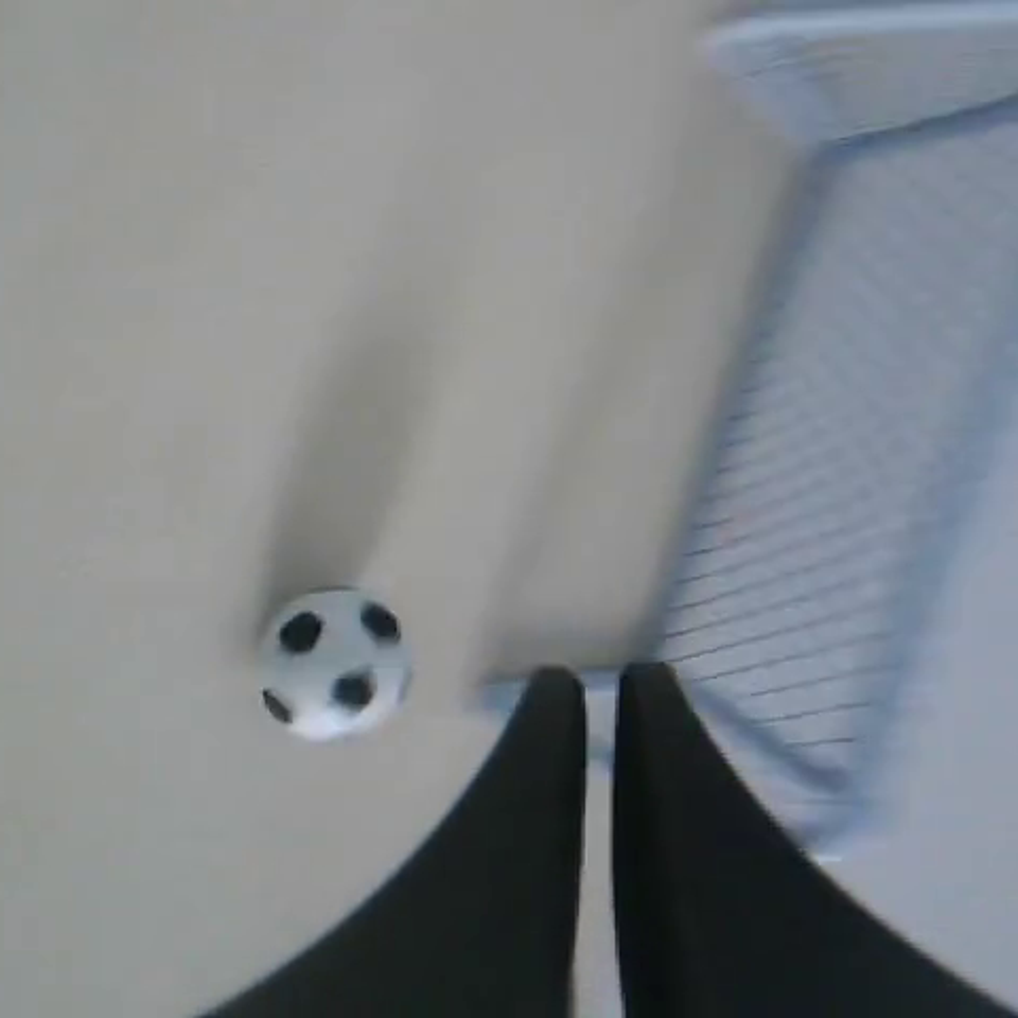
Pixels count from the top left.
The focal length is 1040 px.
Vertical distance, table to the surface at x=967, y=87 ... 7 centimeters.
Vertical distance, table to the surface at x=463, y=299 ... 0 centimeters.
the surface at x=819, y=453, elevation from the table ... 4 centimeters.
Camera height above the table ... 21 centimeters.
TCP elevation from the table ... 14 centimeters.
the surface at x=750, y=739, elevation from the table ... 9 centimeters.
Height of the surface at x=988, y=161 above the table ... 7 centimeters.
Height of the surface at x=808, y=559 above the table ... 5 centimeters.
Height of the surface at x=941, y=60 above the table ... 6 centimeters.
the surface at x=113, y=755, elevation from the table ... 0 centimeters.
